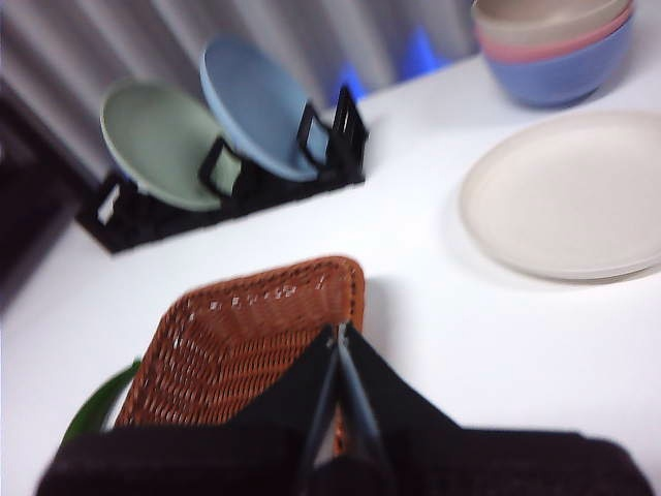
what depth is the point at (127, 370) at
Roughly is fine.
I'd estimate 49 cm.
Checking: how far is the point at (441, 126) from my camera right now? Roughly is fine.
I'd say 58 cm.
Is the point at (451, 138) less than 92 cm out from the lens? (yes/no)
yes
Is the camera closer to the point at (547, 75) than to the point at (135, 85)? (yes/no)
yes
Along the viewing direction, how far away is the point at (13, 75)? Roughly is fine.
It's roughly 72 cm from the lens.
